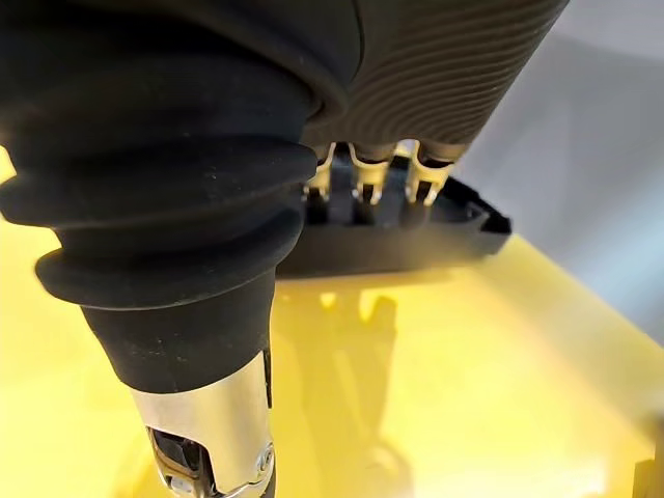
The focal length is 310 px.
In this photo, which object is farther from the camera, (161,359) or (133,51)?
(161,359)

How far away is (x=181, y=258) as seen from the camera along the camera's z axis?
0.051m

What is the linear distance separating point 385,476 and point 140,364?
4.73 inches

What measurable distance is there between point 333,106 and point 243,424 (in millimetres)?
79

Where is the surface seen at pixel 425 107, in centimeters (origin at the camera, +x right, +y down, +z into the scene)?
(2.8, -4.3, 8.7)

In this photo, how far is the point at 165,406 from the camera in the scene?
0.230 feet

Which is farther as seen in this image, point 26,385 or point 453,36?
point 26,385

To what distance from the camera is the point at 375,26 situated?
6.2 centimetres

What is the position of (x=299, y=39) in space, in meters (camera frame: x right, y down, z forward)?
(-0.004, -0.037, 0.052)

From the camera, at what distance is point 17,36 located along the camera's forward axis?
0.121 ft

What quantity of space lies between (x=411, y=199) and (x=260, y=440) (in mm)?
136

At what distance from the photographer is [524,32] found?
0.061 metres

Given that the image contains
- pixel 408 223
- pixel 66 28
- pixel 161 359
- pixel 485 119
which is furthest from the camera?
pixel 408 223

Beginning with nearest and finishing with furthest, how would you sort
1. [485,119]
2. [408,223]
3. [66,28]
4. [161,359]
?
1. [66,28]
2. [161,359]
3. [485,119]
4. [408,223]

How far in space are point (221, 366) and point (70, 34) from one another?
0.201 ft

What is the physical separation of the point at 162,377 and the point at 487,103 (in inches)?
4.02

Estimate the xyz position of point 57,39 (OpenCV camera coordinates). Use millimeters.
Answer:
(-33, -28, 38)

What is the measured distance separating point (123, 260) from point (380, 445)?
14.2 cm

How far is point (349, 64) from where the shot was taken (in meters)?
0.065

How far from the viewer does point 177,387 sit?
6.8 centimetres

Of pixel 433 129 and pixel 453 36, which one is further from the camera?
pixel 433 129

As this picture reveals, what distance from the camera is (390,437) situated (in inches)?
5.96

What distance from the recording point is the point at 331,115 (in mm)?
74
